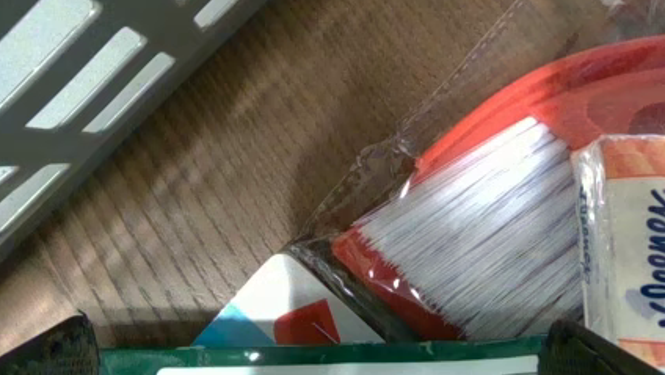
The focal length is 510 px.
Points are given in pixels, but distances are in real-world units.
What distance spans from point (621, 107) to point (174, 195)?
145mm

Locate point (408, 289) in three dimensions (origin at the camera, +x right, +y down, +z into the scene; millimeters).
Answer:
(23, 31, 160)

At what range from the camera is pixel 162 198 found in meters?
0.173

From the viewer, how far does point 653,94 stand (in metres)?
0.154

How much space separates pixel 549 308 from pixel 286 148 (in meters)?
0.095

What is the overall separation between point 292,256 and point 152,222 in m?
0.050

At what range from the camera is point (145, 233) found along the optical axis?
0.173 meters

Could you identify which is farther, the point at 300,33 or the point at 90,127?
the point at 300,33

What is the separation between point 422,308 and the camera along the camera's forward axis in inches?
6.27

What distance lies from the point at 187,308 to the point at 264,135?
0.209ft

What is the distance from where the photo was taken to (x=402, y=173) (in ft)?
0.538

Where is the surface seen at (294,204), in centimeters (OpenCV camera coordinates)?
(-1.3, 0.6, 17.0)

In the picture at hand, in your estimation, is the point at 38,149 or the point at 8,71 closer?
the point at 8,71

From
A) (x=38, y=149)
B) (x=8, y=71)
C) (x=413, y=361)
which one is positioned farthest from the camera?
(x=413, y=361)

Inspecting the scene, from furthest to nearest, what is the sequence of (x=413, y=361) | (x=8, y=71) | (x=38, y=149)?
(x=413, y=361) → (x=38, y=149) → (x=8, y=71)

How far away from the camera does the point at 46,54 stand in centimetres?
7.9

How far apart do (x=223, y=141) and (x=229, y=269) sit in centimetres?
4.3

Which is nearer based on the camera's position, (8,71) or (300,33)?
(8,71)

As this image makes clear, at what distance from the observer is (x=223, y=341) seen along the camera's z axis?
0.543 ft

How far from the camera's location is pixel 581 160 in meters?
0.140

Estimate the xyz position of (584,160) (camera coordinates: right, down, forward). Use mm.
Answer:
(67, -7, 137)

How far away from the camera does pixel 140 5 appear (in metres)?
0.089

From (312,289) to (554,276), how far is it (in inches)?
2.88
